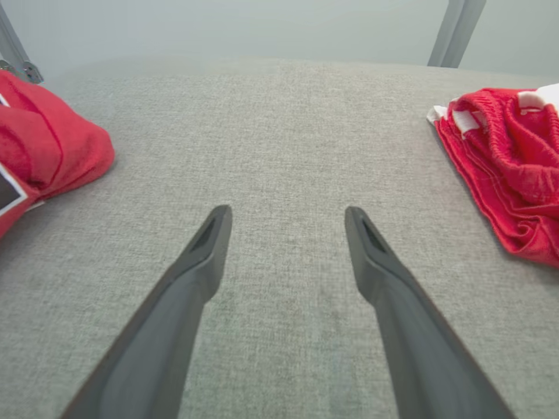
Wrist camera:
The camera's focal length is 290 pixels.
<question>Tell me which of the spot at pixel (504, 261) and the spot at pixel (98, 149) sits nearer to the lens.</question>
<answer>spot at pixel (504, 261)</answer>
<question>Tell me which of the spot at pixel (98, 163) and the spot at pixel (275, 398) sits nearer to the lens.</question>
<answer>spot at pixel (275, 398)</answer>
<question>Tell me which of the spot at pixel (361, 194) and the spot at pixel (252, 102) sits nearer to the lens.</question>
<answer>spot at pixel (361, 194)</answer>
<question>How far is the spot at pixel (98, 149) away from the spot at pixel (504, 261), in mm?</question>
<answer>245</answer>
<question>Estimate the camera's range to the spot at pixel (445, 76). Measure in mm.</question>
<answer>313</answer>
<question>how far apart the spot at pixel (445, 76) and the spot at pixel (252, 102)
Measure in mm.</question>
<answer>227</answer>
